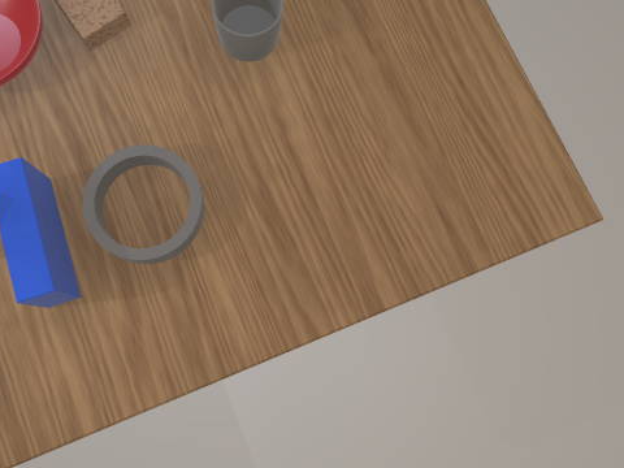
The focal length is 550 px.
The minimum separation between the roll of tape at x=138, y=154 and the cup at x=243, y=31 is 10.4 centimetres.
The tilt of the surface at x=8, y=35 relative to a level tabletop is 0°.
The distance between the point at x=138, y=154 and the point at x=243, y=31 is 14.7 centimetres.
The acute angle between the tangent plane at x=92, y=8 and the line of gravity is 90°.
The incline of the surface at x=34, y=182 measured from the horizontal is 90°.
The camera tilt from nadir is 12°.
